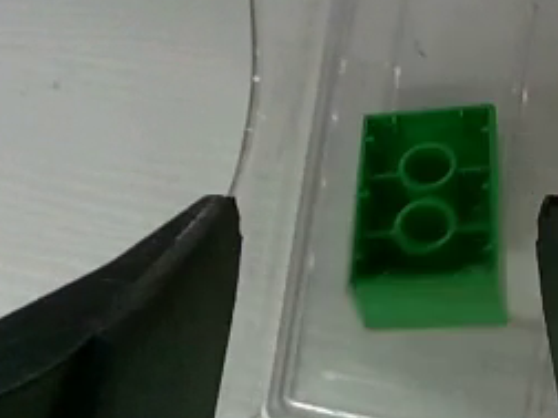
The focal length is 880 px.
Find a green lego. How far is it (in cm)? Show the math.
Position in the image: (428, 175)
Edge pixels: (417, 111), (430, 325)
Apparent span = √((430 − 417)² + (325 − 111)²) = 214 px
Physical span ≈ 4.8 cm
Distance = focal length × physical span / apparent span = 880 × 4.8 / 214 = 19.7 cm
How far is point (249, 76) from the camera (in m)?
0.226
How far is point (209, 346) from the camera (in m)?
0.128
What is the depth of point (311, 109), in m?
0.223
